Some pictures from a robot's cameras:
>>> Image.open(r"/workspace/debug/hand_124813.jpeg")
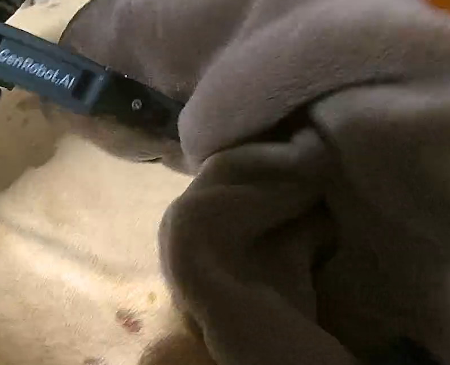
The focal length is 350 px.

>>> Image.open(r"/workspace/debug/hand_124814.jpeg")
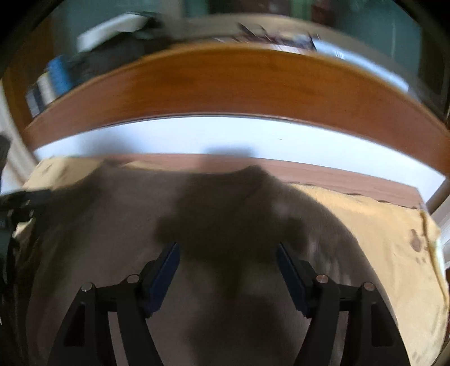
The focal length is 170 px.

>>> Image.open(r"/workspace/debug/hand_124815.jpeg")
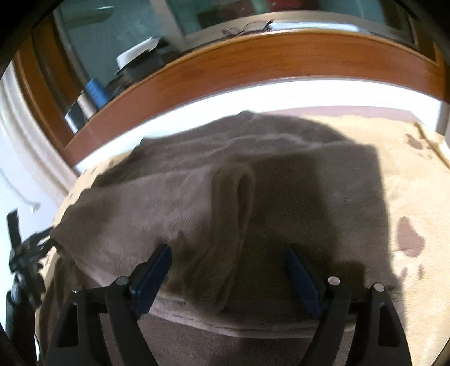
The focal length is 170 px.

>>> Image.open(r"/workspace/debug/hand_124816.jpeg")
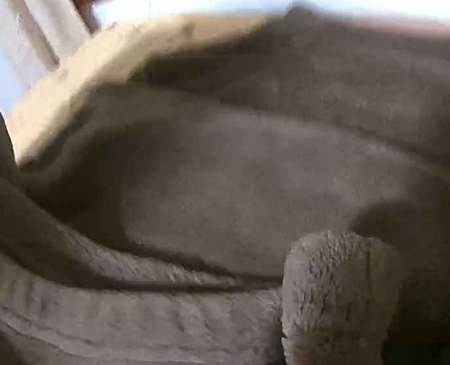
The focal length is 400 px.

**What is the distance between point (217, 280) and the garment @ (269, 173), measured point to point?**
6.2 centimeters

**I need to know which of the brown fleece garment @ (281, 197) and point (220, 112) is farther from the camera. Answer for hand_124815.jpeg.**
point (220, 112)

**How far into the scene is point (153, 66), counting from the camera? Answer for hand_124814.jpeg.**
17.9 centimeters

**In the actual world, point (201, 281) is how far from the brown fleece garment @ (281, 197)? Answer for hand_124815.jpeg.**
9.2 centimeters

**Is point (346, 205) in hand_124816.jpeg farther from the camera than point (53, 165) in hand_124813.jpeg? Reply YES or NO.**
NO

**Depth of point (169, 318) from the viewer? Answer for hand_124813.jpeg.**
13.1 centimeters

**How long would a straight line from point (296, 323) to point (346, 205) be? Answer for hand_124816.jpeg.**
8.8 centimeters

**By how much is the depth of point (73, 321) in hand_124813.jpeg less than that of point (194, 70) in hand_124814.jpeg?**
5.6 centimeters

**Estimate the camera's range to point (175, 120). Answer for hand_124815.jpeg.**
39.5 centimeters

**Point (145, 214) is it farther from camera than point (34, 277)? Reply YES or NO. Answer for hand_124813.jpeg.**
YES

